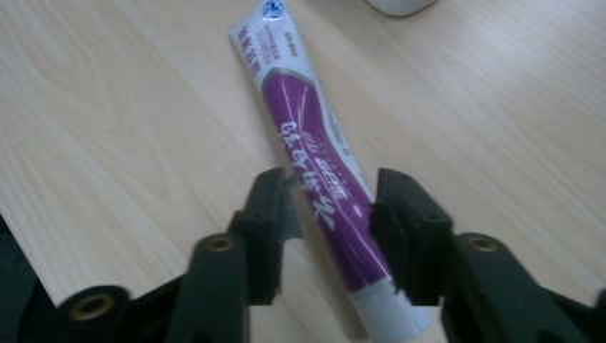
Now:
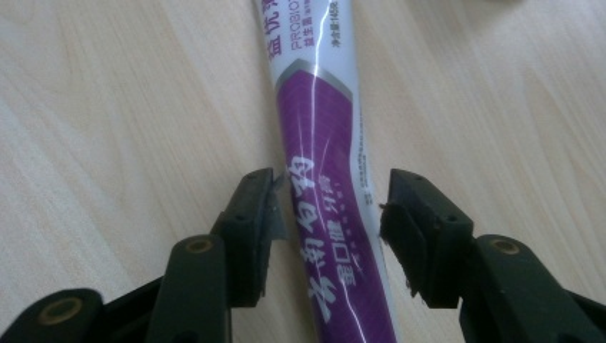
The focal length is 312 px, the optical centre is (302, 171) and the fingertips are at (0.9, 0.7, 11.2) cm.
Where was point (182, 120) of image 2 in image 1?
[202, 135]
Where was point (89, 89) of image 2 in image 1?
[134, 126]
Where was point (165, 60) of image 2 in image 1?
[183, 99]
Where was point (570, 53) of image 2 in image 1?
[477, 42]
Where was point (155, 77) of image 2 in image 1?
[178, 111]
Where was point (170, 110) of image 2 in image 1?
[192, 130]
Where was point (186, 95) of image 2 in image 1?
[201, 118]
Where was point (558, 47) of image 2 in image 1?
[464, 39]
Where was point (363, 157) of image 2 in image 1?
[335, 126]
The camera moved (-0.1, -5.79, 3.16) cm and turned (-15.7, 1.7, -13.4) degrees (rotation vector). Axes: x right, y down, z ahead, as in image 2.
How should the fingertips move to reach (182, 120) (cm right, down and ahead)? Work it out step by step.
Match in image 1: (202, 135)
Lens distortion: small
Corrected for the turn = (202, 135) rotated by (15.7, -1.7, 13.4) degrees = (206, 17)
Parallax in y = 17 - 120 = -103 px
Pixels from centre = 17 - 171 = -154 px
Depth = (focal length * move down - pixels from centre * move ahead) / parallax = (312 * (-5.79) - (-154) * 3.16) / (-103) = (-1806.48 - (-486.64)) / (-103) = -1319.84 / (-103) = 12.8 cm
Right of the camera = (x - centre x) * depth / focal length = (182 - 302) * 12.8 / 312 = -4.9 cm
Down from the camera = (y - centre y) * depth / focal length = (120 - 171) * 12.8 / 312 = -2.1 cm
From the fingertips = (right, down, depth) - fingertips = (-4.9, -2.1, 12.8) - (0.9, 0.7, 11.2) = (-5.8, -2.8, 1.6) cm
Between the fingers? no
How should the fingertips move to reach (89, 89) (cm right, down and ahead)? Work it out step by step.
Match in image 1: (134, 126)
Lens distortion: small
Corrected for the turn = (134, 126) rotated by (15.7, -1.7, 13.4) degrees = (131, -14)
Parallax in y = -14 - 89 = -103 px
Pixels from centre = -14 - 171 = -185 px
Depth = (focal length * move down - pixels from centre * move ahead) / parallax = (312 * (-5.79) - (-185) * 3.16) / (-103) = (-1806.48 - (-584.6)) / (-103) = -1221.88 / (-103) = 11.9 cm
Right of the camera = (x - centre x) * depth / focal length = (89 - 302) * 11.9 / 312 = -8.1 cm
Down from the camera = (y - centre y) * depth / focal length = (89 - 171) * 11.9 / 312 = -3.1 cm
From the fingertips = (right, down, depth) - fingertips = (-8.1, -3.1, 11.9) - (0.9, 0.7, 11.2) = (-9.0, -3.8, 0.7) cm
Between the fingers? no
